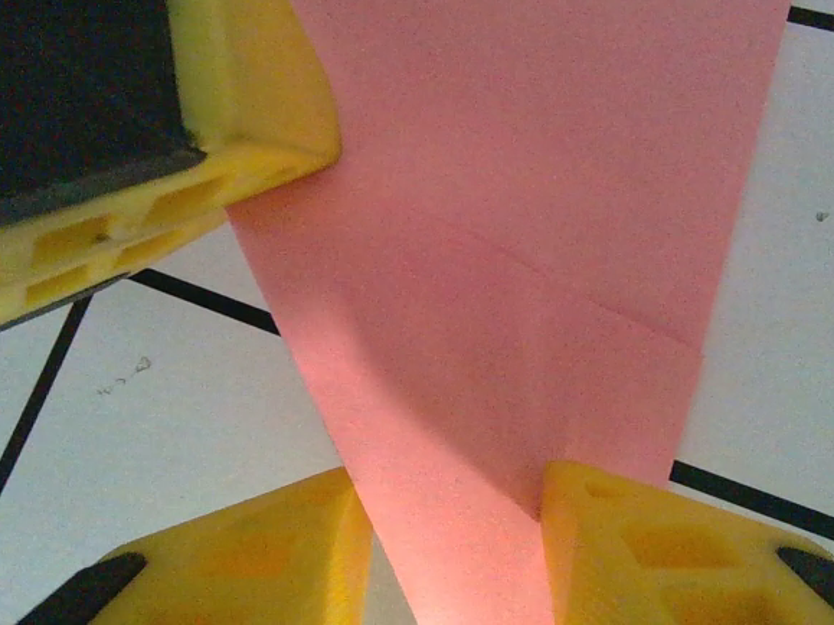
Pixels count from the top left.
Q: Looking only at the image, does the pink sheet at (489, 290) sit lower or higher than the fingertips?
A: Higher.
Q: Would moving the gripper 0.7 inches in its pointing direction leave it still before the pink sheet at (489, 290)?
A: Yes.
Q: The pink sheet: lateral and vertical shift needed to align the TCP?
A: Right 0.3 inches, up 0.8 inches.
